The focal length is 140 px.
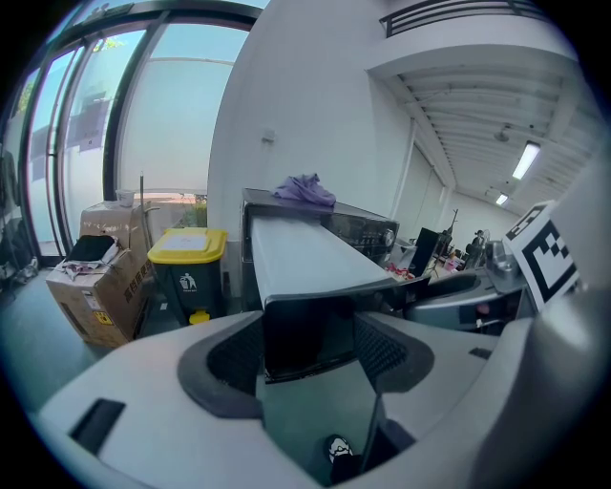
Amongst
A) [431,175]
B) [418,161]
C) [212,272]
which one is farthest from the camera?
[431,175]

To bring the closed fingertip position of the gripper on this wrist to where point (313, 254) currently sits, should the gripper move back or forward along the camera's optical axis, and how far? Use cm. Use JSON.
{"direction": "forward", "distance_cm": 4.4}

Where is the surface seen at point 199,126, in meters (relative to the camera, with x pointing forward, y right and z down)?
(0.754, -0.840, -0.891)

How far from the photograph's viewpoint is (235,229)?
98.2 centimetres

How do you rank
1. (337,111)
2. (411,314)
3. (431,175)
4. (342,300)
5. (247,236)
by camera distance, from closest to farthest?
(342,300), (411,314), (247,236), (337,111), (431,175)

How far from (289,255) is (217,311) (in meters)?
0.90

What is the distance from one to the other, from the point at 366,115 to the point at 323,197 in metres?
1.45

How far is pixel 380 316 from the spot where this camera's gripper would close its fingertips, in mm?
49

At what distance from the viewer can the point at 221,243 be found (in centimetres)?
72.3

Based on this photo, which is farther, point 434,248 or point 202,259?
point 434,248

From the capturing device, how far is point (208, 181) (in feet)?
2.56

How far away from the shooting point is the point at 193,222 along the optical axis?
103.4cm

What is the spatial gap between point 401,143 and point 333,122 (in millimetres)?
1280

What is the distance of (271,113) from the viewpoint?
0.79 m

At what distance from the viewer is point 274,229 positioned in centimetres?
19.2

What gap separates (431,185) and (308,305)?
4691mm

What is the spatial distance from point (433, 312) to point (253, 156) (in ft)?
3.72

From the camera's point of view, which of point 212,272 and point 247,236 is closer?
point 247,236

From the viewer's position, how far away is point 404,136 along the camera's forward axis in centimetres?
157.1

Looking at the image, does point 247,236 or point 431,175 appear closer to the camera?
point 247,236

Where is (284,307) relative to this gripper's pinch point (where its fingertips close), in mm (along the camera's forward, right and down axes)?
(-25, -24, -13)

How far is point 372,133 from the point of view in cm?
127.8

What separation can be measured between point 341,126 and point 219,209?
1249 millimetres

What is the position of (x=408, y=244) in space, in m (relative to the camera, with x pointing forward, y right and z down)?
(1.775, 1.385, 0.030)

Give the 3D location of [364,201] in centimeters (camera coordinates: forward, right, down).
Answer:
(160.6, 65.5, -48.5)

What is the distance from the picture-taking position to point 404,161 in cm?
176.9

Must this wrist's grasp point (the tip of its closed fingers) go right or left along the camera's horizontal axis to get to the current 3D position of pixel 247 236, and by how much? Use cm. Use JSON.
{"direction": "left", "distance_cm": 14.0}
